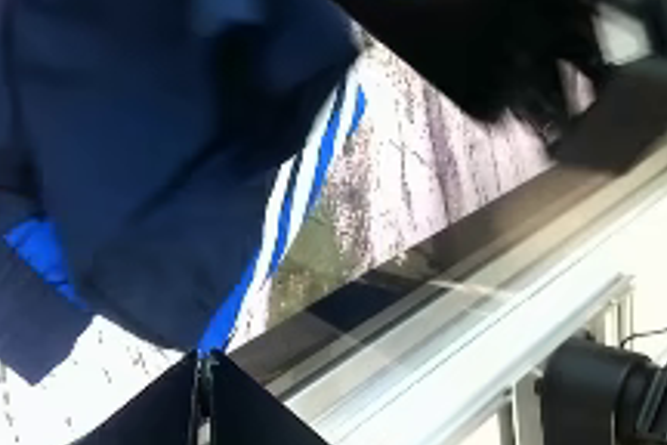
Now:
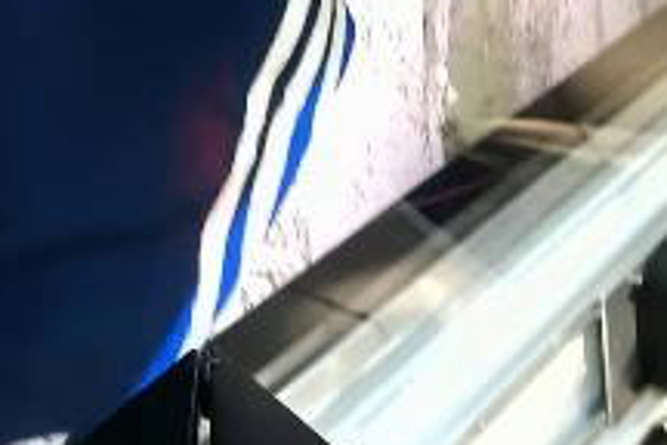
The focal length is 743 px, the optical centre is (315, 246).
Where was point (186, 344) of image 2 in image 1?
[231, 340]
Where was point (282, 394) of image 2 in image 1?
[290, 396]
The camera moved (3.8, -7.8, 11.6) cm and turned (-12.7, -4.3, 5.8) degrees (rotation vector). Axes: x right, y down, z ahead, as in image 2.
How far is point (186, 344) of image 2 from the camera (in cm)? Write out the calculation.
Same point in image 1: (231, 340)
Lens distortion: small
With the camera's turn undone = (231, 340) rotated by (12.7, 4.3, -5.8) degrees = (289, 180)
Shift in y = 180 - 344 = -164 px
Pixels from centre = 180 - 246 = -66 px
Depth = (focal length * move down - pixels from centre * move ahead) / shift = (743 * (-7.8) - (-66) * 11.6) / (-164) = (-5795.4 - (-765.6)) / (-164) = -5029.8 / (-164) = 30.7 cm
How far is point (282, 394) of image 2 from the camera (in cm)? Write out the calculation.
Same point in image 1: (290, 396)
Lens distortion: small
With the camera's turn undone = (290, 396) rotated by (12.7, 4.3, -5.8) degrees = (353, 228)
Shift in y = 228 - 394 = -166 px
Pixels from centre = 228 - 246 = -18 px
Depth = (focal length * move down - pixels from centre * move ahead) / shift = (743 * (-7.8) - (-18) * 11.6) / (-166) = (-5795.4 - (-208.8)) / (-166) = -5586.6 / (-166) = 33.7 cm
